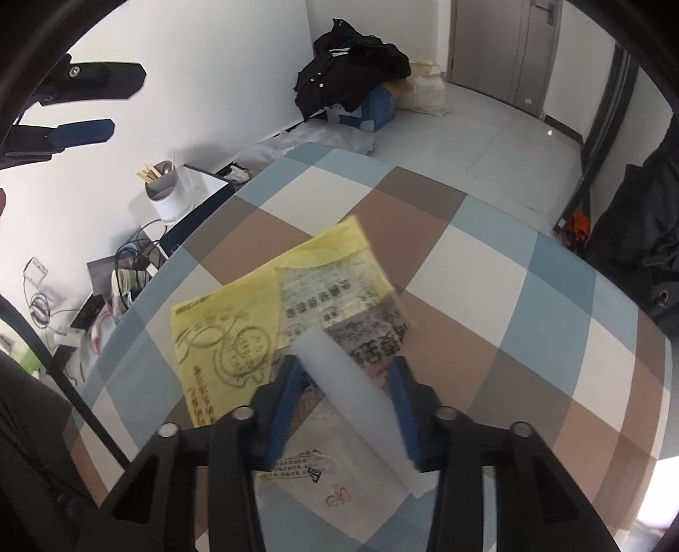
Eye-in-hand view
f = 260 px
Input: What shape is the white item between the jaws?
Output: Long, narrow and straight
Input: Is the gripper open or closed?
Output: It is open.
Input: The yellow leaflet at <237, 323> — depth (cm)? Roughly is fine. Spell it out.
Output: Fourteen centimetres
Input: Order the checked table at <488, 263> and the white foam strip at <356, 403> by distance to the camera: which is closest?
Output: The white foam strip
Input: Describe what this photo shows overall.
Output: A gripper with two jaws is over a table with a brown, blue and white checked surface. A yellow printed packet and a white strip lie on the table. Behind it are a white wall, a pale floor with a pile of dark clothing, and a grey door.
Input: Depth to pixel <263, 161>, please. Use cm. Roughly is fine. Spell it out.
Output: Seventy-eight centimetres
Input: What is the depth value of pixel <393, 353> (cm)? Roughly is fine. Spell it out.
Output: Thirteen centimetres
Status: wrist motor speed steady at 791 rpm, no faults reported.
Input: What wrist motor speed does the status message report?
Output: The wrist motor speed is reported as 791 rpm.
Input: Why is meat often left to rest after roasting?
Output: Resting lets the juices settle so that less of them runs out when the meat is cut.
